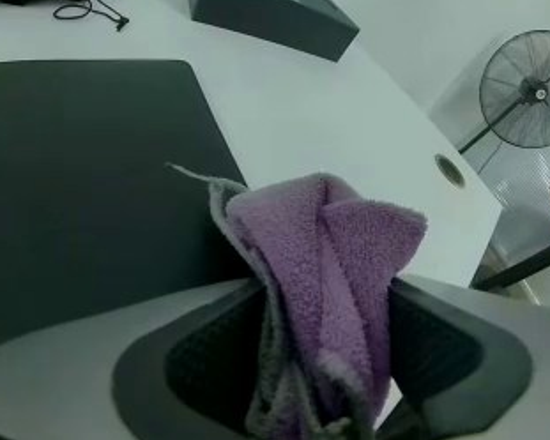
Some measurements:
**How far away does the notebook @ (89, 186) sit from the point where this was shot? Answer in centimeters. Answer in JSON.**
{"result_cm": 12.4}

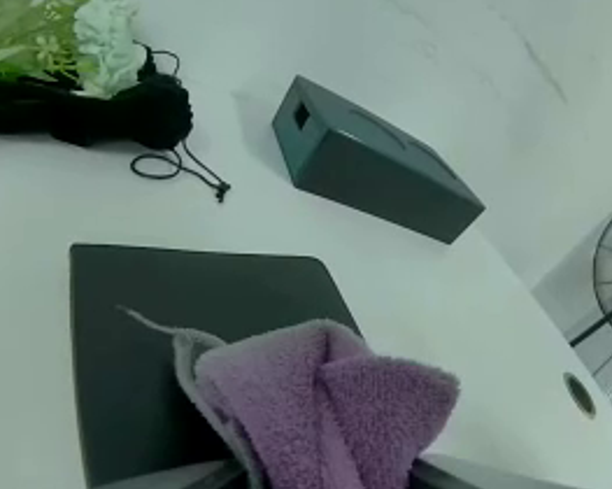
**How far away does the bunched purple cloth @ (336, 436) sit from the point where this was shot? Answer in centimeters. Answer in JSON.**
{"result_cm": 9.3}

